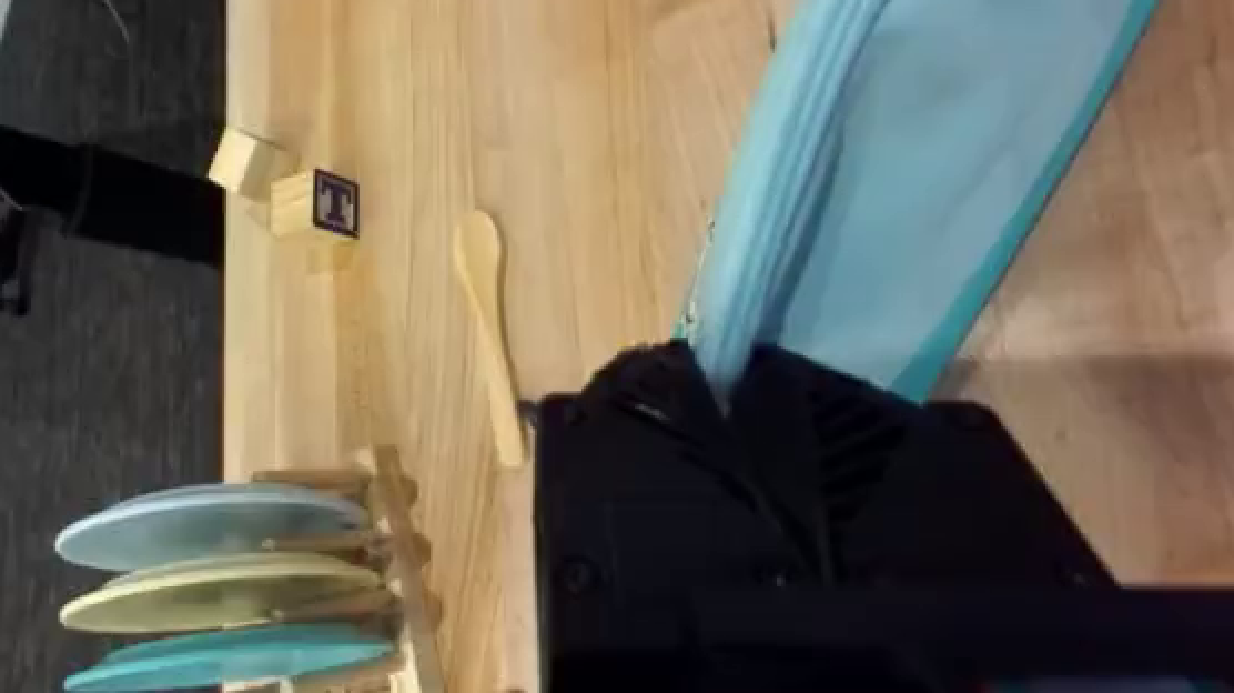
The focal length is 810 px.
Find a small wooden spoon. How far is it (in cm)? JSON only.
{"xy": [476, 236], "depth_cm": 35.0}
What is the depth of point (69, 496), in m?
2.126
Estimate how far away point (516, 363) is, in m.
0.334
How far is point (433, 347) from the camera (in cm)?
36.0
